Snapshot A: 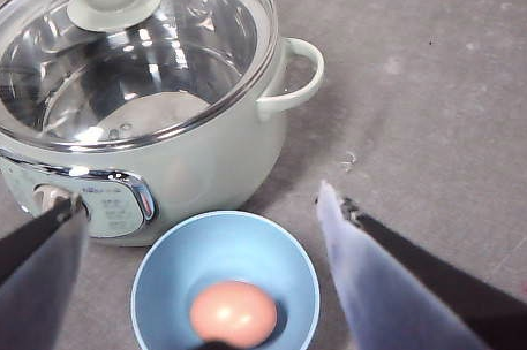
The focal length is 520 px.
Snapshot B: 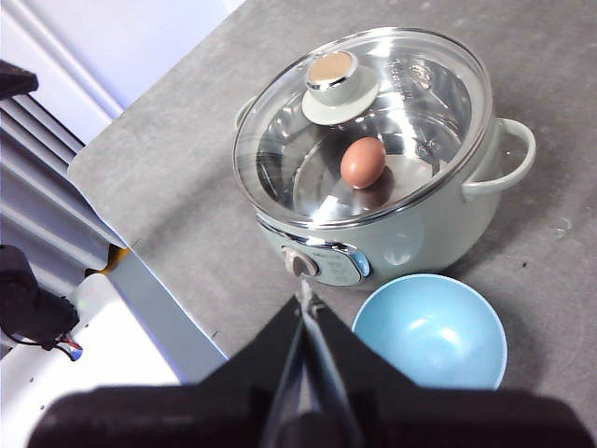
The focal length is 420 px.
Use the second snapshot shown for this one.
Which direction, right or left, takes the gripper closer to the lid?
right
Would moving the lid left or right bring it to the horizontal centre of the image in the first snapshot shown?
right
